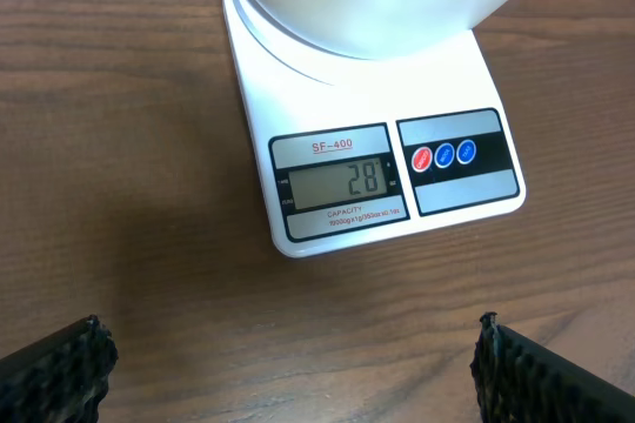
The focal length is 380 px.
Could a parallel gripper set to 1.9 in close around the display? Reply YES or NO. YES
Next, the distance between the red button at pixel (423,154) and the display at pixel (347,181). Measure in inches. 1.9 in
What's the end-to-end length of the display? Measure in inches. 2.0 in
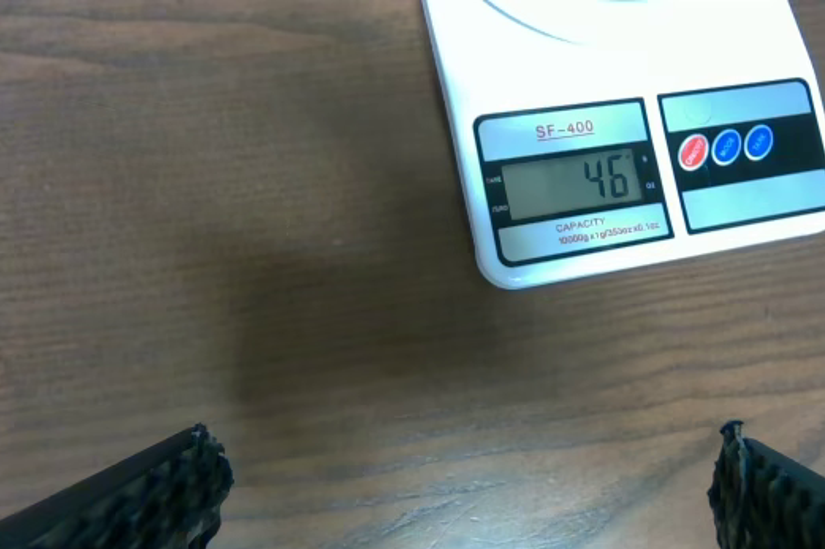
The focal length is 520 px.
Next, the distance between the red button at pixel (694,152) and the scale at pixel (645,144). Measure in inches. 0.8 in
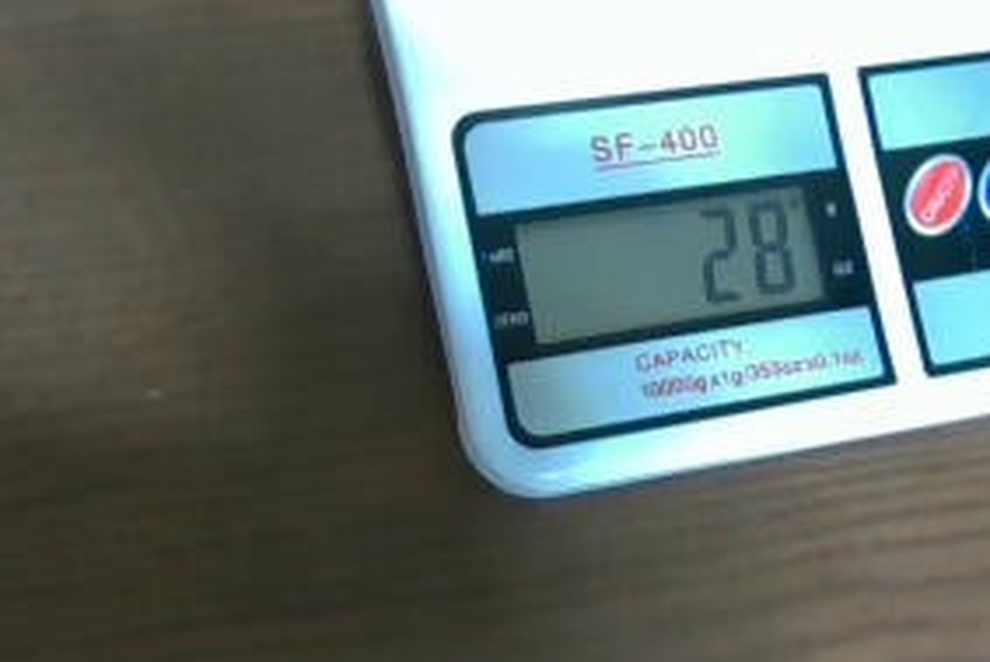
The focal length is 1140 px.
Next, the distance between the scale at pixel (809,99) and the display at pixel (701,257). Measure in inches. 1.4 in
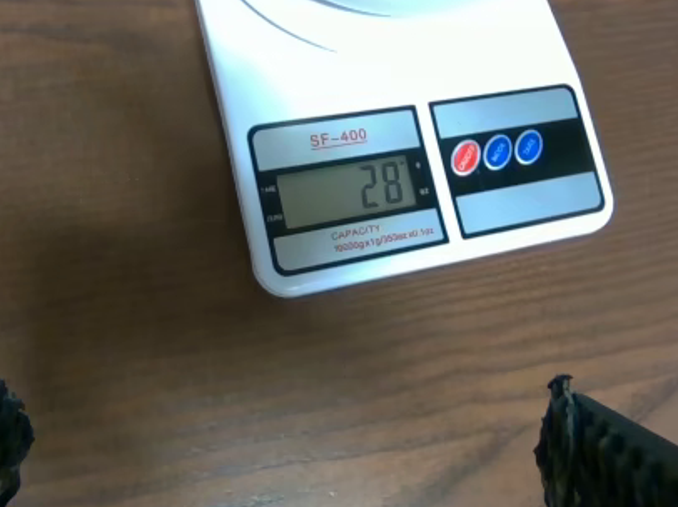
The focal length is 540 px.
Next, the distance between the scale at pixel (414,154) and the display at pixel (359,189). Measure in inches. 1.1 in
